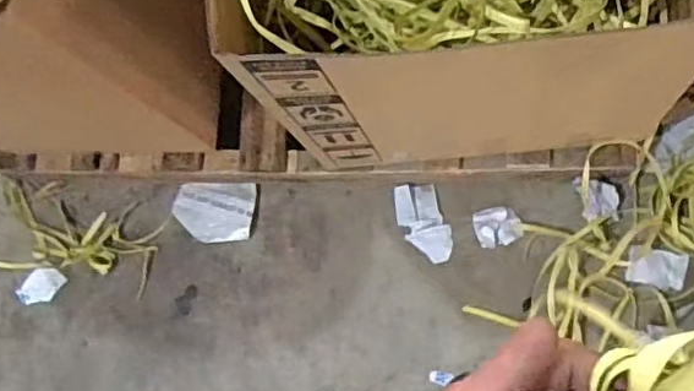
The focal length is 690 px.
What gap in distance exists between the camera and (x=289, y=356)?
143.4 cm

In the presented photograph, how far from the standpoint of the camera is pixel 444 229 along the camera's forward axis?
1.391 metres

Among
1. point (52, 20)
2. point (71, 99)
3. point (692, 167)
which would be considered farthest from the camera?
point (71, 99)

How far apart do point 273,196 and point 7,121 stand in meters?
0.552

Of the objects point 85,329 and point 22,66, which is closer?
point 22,66

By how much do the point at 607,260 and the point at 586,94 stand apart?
297 mm

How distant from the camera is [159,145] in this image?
1412 millimetres

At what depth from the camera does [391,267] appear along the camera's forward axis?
1418mm

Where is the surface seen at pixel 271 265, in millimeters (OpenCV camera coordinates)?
(-157, 148, 1475)

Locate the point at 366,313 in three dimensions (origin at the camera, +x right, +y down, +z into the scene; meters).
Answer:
(0.042, 0.244, 1.423)

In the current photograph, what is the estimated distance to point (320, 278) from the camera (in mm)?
1455

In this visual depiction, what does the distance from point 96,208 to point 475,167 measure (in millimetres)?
808

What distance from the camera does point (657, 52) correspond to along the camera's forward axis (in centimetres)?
109.0

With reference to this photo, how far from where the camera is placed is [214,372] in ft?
4.783

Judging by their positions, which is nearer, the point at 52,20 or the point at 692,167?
the point at 52,20

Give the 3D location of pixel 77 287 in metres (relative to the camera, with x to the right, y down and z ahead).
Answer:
(-0.568, 0.197, 1.532)

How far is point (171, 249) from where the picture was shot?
4.957 feet

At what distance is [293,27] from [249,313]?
68.6 cm

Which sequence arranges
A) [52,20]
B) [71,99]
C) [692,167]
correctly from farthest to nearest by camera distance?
[71,99], [692,167], [52,20]

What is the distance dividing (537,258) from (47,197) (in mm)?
1042

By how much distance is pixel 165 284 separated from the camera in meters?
1.509

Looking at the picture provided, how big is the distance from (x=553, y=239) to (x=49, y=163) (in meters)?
1.028
